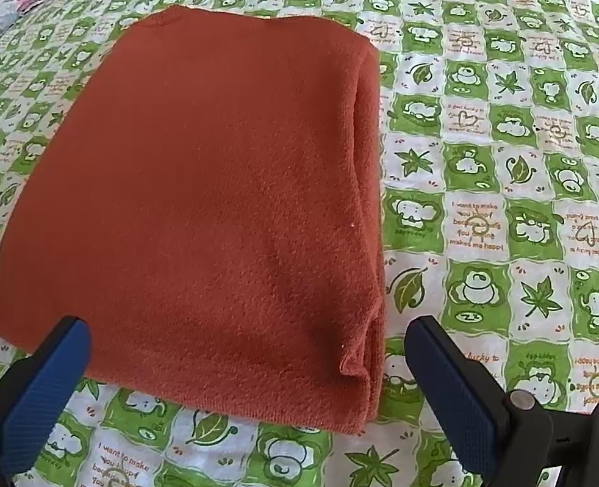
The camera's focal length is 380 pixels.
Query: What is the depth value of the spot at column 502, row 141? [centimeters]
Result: 24.2 cm
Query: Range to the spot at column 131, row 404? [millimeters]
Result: 174 mm
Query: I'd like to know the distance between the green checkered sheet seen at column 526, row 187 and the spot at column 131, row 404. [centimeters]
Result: 27.3 cm
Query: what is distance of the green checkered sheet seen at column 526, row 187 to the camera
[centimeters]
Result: 21.8 cm
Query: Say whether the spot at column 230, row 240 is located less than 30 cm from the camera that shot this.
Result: yes
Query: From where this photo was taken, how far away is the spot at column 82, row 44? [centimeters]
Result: 34.1 cm
